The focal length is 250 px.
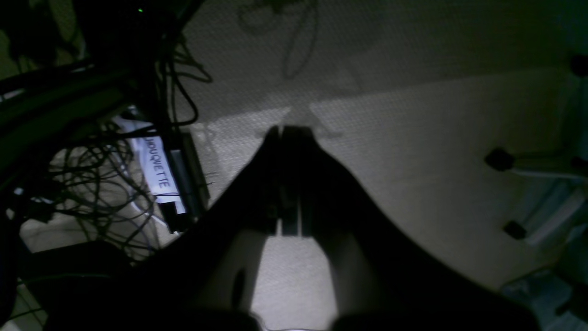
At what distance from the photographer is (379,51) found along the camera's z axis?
62.3cm

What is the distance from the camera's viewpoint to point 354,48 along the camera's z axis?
60.9 centimetres

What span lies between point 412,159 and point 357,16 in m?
0.445

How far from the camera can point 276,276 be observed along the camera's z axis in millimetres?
868

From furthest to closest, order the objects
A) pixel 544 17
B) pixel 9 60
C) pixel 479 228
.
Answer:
pixel 479 228 > pixel 544 17 > pixel 9 60

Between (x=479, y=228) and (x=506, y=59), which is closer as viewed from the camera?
(x=506, y=59)

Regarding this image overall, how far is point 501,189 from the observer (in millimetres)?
933

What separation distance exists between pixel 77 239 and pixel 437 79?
105.1 cm

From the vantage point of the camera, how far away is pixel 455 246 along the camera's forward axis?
1.017 m

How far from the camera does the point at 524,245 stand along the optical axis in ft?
3.678

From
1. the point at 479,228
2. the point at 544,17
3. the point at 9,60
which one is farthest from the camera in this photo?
the point at 479,228

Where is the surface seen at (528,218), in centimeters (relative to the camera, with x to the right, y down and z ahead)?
(98.0, 22.1, 104.6)

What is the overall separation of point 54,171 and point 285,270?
2.263ft

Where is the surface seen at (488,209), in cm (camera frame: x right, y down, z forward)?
(74.5, 16.8, 96.4)

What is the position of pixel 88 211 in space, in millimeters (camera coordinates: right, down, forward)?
(-515, 113, 623)

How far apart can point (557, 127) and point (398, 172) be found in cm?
61.2

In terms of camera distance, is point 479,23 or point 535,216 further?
point 535,216

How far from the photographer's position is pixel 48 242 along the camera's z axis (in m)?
0.634

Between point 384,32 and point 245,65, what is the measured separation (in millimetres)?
343

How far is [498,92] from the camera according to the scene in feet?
2.466

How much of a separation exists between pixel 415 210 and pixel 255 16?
776 millimetres

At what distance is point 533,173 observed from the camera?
2.651 ft
